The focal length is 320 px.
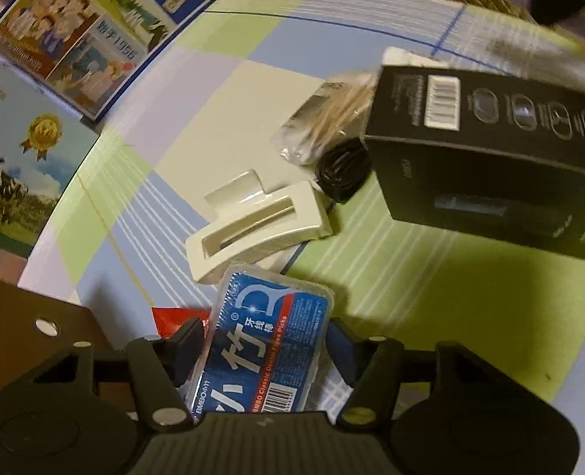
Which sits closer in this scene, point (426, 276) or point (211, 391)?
point (211, 391)

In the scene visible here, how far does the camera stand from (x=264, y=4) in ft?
1.083

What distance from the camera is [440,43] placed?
8.35 inches

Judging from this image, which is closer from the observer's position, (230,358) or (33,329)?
(230,358)

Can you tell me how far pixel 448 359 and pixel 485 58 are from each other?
0.234 meters

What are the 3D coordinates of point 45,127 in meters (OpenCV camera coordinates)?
(-0.298, -0.140, 0.293)

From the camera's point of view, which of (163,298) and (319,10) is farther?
(319,10)

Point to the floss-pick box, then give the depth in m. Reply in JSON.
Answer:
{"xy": [268, 342], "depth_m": 0.143}

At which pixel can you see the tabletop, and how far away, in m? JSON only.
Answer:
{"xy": [424, 299], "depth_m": 0.160}

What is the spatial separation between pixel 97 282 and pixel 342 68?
289mm

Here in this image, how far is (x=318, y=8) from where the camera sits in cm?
28.5

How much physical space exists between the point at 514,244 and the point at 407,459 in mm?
150

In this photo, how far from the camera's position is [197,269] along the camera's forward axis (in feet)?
0.610

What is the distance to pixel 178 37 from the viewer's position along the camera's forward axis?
0.383 meters

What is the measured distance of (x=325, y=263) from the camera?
18.9 centimetres

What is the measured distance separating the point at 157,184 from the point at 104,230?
77 mm

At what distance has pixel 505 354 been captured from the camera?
13.2 cm

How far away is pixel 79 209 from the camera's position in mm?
318

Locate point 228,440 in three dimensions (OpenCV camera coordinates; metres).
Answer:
(-0.011, 0.038, 0.052)
